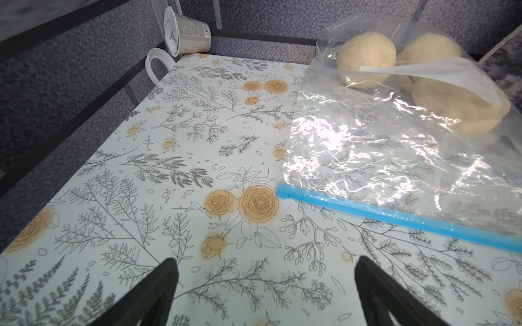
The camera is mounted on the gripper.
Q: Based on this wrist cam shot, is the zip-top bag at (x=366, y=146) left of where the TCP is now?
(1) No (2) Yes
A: 1
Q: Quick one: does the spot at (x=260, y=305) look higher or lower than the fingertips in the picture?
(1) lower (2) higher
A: 1
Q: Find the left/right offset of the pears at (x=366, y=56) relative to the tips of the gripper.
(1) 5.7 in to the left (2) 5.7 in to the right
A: 2
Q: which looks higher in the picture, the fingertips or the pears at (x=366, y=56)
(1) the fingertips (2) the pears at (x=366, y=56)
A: 2
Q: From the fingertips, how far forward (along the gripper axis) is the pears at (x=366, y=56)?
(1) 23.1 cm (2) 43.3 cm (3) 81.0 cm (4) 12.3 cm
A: 1
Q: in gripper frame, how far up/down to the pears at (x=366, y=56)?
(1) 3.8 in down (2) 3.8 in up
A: 2
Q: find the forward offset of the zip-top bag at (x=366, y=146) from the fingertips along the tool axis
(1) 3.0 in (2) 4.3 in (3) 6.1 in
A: 2
